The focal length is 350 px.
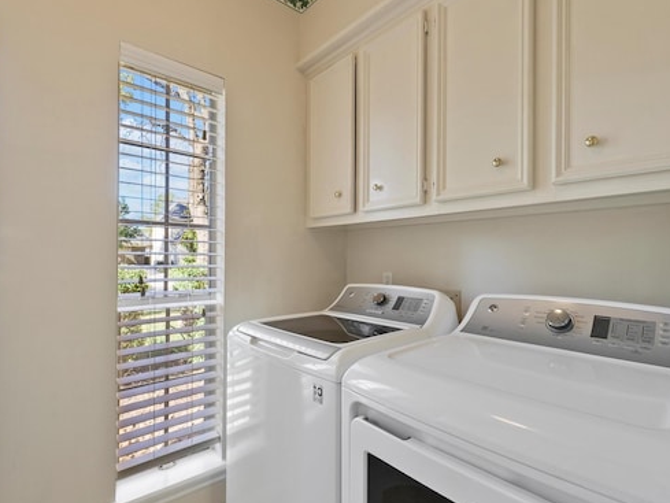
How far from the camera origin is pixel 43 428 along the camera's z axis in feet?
4.04

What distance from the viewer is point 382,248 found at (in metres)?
1.94

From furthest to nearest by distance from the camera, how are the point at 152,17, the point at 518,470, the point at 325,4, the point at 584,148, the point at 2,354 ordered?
the point at 325,4 → the point at 152,17 → the point at 2,354 → the point at 584,148 → the point at 518,470

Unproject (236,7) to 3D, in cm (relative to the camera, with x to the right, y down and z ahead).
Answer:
(-48, -118, 173)

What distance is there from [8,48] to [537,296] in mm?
1945

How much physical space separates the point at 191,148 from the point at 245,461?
133 centimetres

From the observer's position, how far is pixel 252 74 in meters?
1.78

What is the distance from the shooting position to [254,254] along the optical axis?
1770 millimetres

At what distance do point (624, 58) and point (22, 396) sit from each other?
2.07 metres

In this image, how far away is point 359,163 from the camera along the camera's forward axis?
165 centimetres

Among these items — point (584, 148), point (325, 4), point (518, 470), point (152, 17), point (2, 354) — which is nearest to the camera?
point (518, 470)

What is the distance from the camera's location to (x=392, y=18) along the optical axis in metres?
1.48

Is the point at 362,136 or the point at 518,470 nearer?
the point at 518,470

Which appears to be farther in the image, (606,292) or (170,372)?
(170,372)

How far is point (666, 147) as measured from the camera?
0.85 m

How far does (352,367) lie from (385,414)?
0.49ft

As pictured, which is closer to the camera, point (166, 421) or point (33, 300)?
point (33, 300)

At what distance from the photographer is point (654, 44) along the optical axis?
87 centimetres

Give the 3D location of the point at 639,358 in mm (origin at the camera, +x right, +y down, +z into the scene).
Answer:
(764, 269, 879)

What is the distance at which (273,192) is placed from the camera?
1847 mm

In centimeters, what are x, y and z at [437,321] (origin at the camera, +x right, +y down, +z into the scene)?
(38, 26, 132)

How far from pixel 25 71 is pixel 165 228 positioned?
680mm

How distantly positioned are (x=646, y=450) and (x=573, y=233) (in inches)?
38.0
